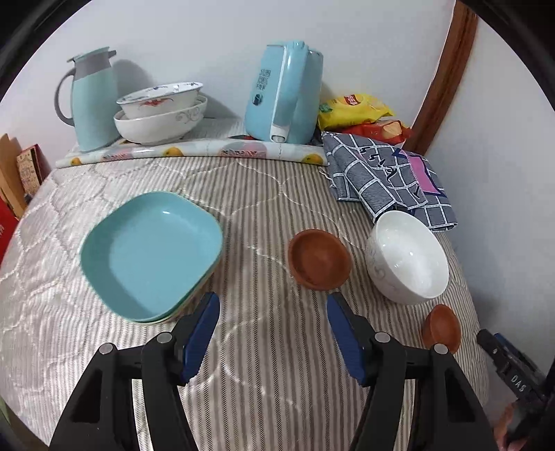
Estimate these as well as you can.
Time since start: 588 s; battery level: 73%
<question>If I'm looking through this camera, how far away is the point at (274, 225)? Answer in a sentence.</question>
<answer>Looking through the camera, the point at (274, 225) is about 27.2 cm away.</answer>
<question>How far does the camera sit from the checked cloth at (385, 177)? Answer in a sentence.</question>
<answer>From where the picture was taken, the checked cloth at (385, 177) is about 32.3 cm away.</answer>
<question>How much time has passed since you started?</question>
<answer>588 s have passed since I started.</answer>
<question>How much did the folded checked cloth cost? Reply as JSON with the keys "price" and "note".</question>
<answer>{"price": null, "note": "The price can't be told from the photo."}</answer>
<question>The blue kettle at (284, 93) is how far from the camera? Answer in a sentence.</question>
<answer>Looking through the camera, the blue kettle at (284, 93) is about 25.3 cm away.</answer>
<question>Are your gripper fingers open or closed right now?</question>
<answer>They are open.</answer>
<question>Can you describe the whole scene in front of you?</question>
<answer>I see a table with a striped covering, holding a large teal bowl, a white bowl, two brown bowls and a folded checked cloth. Along the back are blue jugs, stacked white bowls and some yellow and red packets. Black gripper fingers reach in from the bottom of the view.</answer>
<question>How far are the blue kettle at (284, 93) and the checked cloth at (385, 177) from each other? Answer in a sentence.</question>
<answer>The blue kettle at (284, 93) and the checked cloth at (385, 177) sit about 21.6 cm from each other.</answer>
